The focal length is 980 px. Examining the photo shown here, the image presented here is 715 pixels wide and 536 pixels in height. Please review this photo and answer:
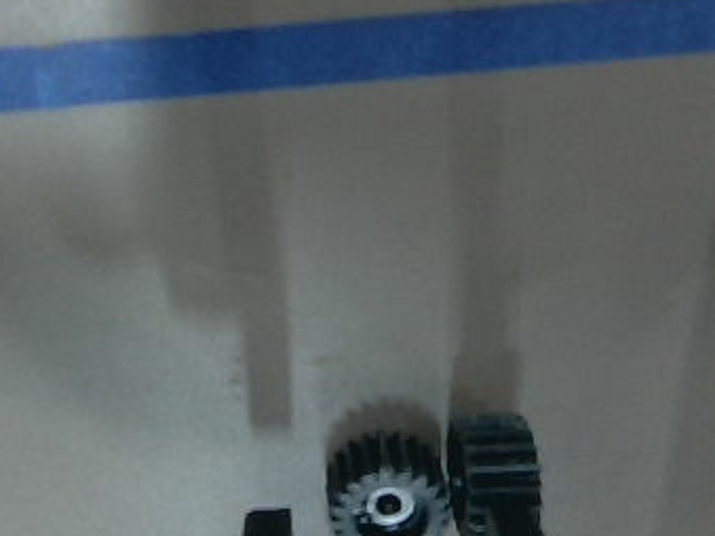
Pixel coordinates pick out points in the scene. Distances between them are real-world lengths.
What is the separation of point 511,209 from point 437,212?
0.040 feet

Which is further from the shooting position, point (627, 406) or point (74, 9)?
point (627, 406)

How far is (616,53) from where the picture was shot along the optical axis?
15.2 centimetres

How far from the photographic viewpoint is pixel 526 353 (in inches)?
6.85

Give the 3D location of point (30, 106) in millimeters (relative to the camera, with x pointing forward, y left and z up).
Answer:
(145, 49, 24)

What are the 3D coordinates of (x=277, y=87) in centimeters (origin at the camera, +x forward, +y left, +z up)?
(14.8, 1.2, 2.8)

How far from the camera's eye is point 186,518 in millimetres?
181

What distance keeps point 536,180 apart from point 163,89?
0.202 feet

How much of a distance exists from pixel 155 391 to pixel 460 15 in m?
0.081

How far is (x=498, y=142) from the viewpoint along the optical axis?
15.6cm

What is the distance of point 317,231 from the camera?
15.9 cm

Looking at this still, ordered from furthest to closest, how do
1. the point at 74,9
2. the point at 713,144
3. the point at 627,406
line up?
the point at 627,406 → the point at 713,144 → the point at 74,9

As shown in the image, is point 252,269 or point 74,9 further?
point 252,269

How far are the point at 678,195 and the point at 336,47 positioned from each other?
0.205 feet

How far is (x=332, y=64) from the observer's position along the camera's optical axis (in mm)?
148

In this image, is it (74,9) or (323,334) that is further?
(323,334)

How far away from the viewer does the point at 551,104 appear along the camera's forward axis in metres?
0.155

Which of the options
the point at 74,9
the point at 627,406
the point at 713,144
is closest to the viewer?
the point at 74,9

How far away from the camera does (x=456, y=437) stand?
17.5 cm

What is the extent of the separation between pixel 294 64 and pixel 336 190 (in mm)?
22

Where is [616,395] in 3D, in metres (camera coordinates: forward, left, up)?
(0.180, -0.047, -0.023)

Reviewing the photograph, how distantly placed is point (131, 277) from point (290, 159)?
0.107 feet

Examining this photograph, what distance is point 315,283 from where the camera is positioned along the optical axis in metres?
0.163
